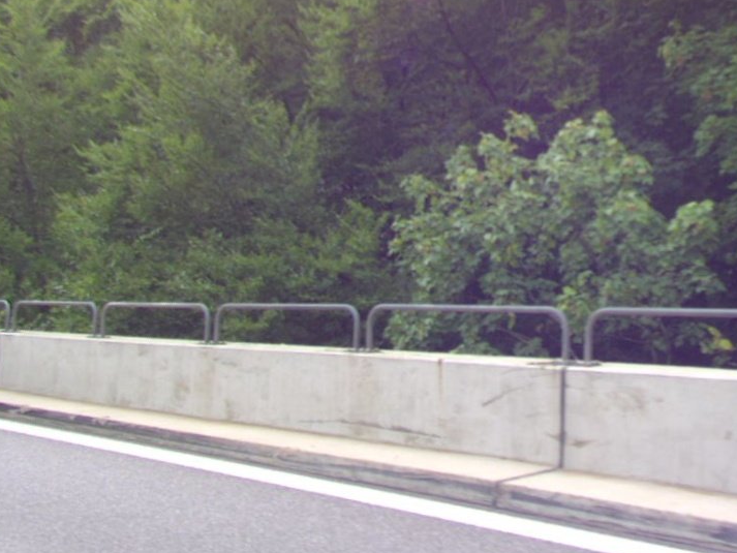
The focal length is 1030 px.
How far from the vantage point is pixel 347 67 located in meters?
16.0

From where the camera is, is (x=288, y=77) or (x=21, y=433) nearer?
(x=21, y=433)

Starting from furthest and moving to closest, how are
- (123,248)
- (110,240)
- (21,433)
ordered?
1. (110,240)
2. (123,248)
3. (21,433)

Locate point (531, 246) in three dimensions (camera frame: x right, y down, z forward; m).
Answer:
(1.66, -0.29, 10.32)

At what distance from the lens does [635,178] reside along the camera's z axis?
349 inches

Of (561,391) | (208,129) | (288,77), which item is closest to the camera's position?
(561,391)

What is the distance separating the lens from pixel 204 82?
15.2m

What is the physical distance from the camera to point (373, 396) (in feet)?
28.2

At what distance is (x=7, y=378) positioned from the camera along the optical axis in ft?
45.9

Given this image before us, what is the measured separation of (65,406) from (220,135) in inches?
179

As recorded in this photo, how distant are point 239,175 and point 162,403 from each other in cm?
475

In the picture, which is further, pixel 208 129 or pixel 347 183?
pixel 347 183

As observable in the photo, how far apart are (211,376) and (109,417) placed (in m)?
1.42

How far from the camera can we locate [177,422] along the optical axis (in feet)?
34.3

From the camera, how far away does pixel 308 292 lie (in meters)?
13.9

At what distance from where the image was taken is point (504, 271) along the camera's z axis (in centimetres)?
1205

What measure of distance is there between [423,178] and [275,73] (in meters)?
5.51

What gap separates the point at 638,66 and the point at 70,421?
864 cm

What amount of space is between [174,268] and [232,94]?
301 centimetres

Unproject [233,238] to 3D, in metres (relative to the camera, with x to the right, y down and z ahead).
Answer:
(-1.93, -0.56, 15.86)

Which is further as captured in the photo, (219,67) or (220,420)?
(219,67)

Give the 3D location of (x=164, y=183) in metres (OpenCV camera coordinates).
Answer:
(-2.94, -1.34, 15.99)

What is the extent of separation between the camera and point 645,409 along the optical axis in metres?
6.49
